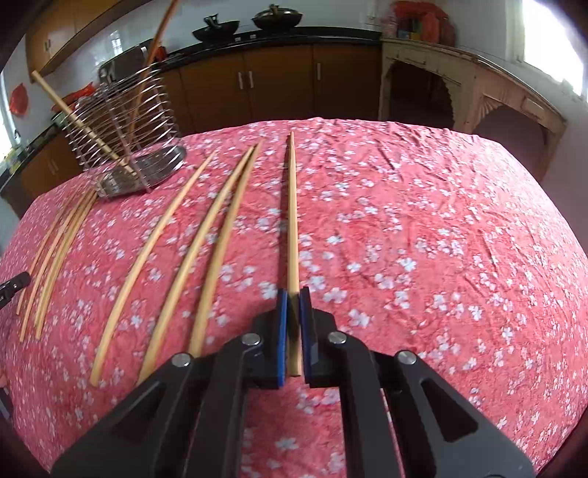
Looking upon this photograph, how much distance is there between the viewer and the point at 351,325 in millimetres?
116

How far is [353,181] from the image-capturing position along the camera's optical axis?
0.199 m

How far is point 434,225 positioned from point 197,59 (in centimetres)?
133.5

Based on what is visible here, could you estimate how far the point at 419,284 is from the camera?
128mm

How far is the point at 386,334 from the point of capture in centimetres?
11.0

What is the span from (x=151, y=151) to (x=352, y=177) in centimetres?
29.2

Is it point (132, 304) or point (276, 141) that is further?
point (276, 141)

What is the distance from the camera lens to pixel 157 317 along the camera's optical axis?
122 millimetres

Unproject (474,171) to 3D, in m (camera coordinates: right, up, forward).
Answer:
(0.237, 0.089, 0.215)

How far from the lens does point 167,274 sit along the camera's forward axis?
143 mm

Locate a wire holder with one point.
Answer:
[121, 132]

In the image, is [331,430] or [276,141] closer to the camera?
[331,430]

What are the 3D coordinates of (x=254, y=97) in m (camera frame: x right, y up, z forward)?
(-0.218, 0.804, 1.084)

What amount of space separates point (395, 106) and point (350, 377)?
1207 millimetres

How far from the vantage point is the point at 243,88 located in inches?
40.63

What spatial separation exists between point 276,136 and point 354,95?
1.167m

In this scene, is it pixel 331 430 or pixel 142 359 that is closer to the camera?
pixel 331 430

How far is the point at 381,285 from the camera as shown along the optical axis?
13.0cm
